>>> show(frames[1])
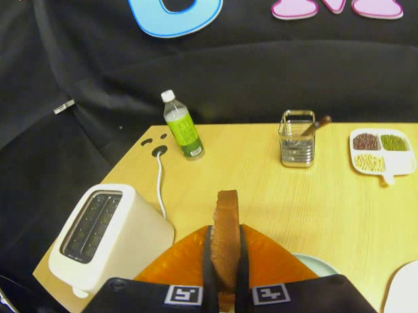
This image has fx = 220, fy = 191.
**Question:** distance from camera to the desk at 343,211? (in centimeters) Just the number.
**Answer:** 34.4

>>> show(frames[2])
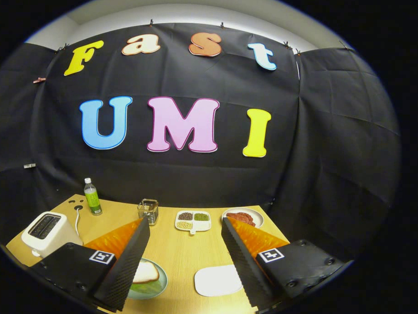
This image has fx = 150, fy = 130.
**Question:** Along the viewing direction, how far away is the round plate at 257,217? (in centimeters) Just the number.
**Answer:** 64.8

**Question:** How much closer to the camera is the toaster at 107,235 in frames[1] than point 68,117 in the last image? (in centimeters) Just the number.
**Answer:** 33.2

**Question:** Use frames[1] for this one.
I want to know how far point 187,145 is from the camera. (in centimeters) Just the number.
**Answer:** 57.2

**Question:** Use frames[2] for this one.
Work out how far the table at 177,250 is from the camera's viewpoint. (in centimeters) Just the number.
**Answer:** 42.8

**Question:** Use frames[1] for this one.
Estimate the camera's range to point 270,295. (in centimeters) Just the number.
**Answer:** 6.4

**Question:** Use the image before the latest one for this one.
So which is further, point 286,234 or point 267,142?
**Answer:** point 267,142

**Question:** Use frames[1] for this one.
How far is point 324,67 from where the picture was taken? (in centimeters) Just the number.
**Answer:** 49.0

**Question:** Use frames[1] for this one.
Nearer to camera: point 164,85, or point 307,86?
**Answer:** point 307,86

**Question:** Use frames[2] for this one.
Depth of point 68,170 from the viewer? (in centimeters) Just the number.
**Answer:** 64.6

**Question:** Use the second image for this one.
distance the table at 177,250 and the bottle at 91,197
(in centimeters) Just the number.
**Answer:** 46.9

